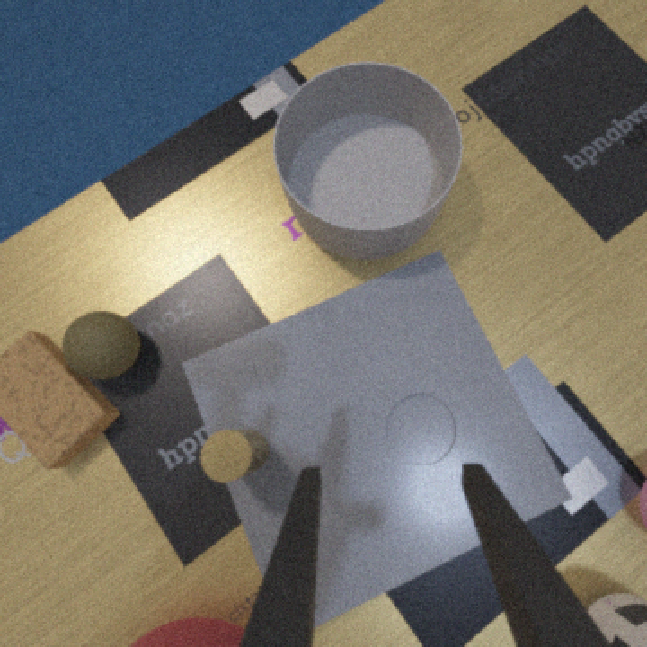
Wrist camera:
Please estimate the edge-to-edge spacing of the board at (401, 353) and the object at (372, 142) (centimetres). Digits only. 1
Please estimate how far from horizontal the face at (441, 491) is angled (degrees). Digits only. 0
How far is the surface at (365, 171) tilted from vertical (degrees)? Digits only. 90
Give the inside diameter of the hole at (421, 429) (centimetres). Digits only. 4
